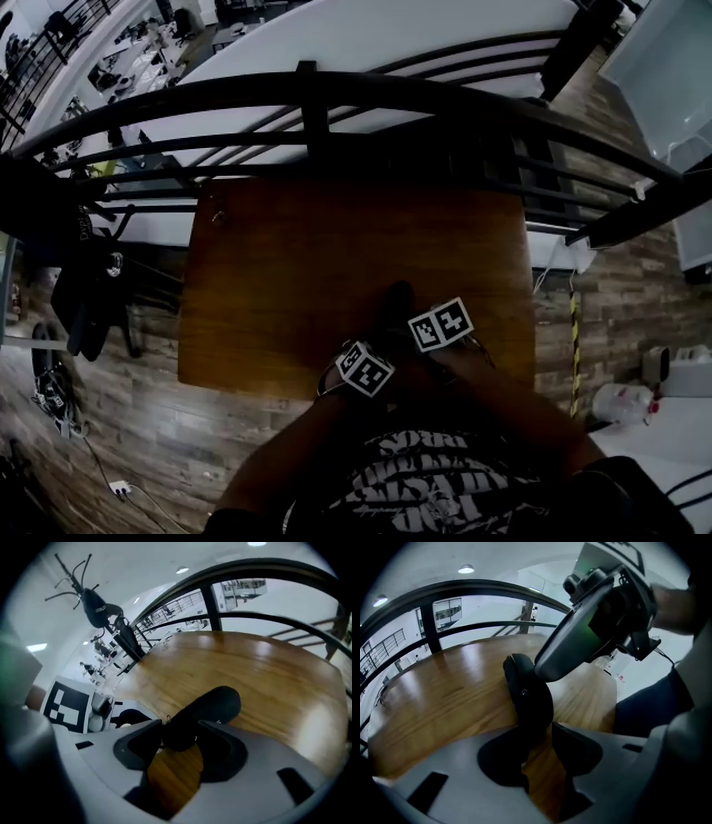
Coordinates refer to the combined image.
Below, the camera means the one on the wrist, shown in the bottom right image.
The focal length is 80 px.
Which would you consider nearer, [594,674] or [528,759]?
[528,759]

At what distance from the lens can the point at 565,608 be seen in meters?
0.632

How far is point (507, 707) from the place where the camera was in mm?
151

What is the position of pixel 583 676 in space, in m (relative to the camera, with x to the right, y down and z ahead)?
(0.174, -0.025, 0.286)

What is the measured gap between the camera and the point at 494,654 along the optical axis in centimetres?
26.7

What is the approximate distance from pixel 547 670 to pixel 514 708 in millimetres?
105

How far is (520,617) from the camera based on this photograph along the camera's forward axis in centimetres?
174.8

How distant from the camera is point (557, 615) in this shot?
9.190 feet

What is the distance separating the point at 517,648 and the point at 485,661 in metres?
0.150

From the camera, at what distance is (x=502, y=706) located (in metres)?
0.151

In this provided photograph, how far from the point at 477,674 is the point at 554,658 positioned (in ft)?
0.671

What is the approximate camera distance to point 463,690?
0.496 ft

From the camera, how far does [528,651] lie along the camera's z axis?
336 millimetres

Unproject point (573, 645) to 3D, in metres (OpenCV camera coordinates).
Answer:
(0.031, -0.031, 0.063)

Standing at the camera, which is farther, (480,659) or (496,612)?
(496,612)
